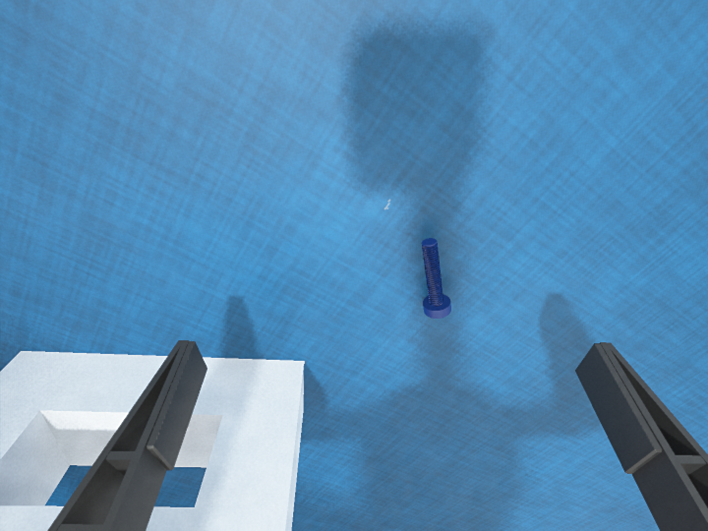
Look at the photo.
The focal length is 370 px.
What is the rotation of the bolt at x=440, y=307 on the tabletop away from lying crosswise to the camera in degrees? 78 degrees.
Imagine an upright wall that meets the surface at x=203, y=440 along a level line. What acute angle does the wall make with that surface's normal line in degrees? 0 degrees.
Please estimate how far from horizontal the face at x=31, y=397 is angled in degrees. 90 degrees.
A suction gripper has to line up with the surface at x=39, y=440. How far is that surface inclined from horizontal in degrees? 90 degrees.
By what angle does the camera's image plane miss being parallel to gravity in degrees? 58 degrees.
